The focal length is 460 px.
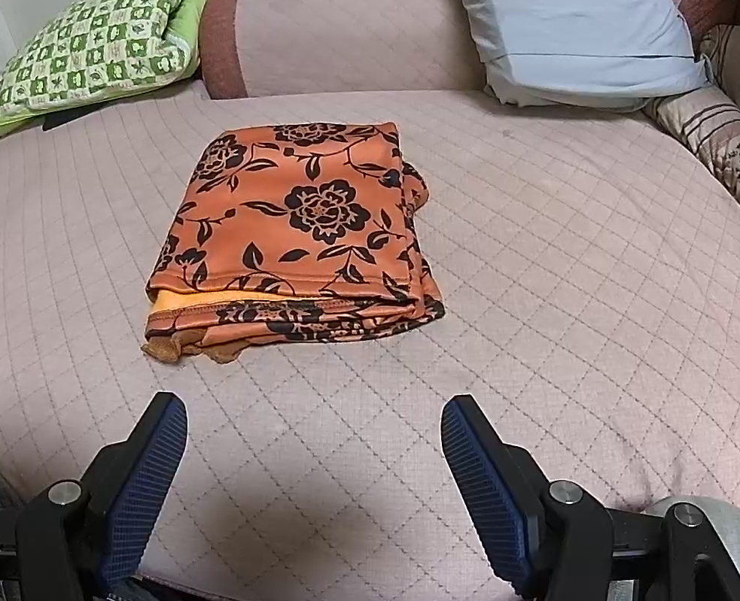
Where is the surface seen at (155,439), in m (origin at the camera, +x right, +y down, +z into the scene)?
(-0.049, 0.033, 0.097)

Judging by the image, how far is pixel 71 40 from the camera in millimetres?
670

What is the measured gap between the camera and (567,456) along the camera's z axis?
29.5 cm

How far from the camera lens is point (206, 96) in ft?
2.616

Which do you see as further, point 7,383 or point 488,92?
point 488,92

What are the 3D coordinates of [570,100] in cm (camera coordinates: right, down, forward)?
(28.8, -26.9, 56.3)

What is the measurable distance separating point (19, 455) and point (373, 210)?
1.253ft

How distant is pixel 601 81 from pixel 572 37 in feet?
0.236

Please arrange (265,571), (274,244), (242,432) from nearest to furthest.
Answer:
(265,571)
(242,432)
(274,244)

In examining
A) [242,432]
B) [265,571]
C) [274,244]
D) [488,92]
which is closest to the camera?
[265,571]

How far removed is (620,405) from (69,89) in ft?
3.205

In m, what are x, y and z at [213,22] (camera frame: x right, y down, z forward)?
(-0.277, -0.516, 0.715)

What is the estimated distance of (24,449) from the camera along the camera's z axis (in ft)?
1.000

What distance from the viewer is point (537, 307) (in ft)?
1.261

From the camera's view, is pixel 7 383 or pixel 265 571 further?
pixel 7 383

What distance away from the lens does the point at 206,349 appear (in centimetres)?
36.5

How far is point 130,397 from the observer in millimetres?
341

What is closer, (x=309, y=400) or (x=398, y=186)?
(x=309, y=400)

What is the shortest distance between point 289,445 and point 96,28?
0.846 meters

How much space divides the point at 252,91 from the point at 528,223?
0.564 metres

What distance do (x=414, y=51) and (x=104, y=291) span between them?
0.584 m

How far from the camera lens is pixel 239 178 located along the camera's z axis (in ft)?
1.441

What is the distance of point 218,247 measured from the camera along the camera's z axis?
396 mm
